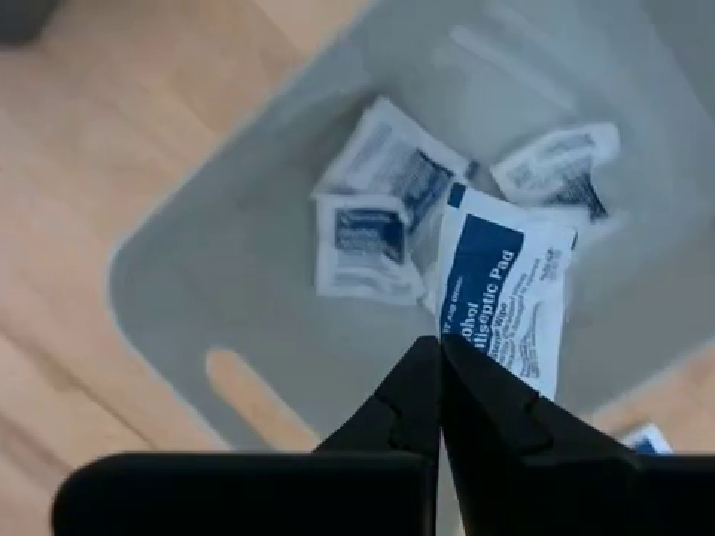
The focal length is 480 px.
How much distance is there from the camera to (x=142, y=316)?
0.142 m

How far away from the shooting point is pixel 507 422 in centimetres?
6.3

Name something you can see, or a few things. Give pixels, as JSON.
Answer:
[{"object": "pale bin", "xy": [179, 283]}]

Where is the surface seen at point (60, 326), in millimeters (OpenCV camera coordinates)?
(-136, 27, 229)

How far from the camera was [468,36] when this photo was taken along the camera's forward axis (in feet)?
0.554

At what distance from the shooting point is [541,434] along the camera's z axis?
0.195 feet

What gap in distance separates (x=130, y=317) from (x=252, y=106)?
9.4 centimetres

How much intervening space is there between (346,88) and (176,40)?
0.067 meters

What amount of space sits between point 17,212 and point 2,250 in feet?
0.068

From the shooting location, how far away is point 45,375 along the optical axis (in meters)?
0.239

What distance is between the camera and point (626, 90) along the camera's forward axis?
16.8 cm

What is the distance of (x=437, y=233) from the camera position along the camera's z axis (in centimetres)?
18.9

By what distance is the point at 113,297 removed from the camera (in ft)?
0.433

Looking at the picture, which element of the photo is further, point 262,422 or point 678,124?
point 262,422

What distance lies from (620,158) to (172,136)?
0.174 metres

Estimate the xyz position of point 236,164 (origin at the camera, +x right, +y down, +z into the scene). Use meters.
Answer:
(-0.046, -0.039, 0.186)
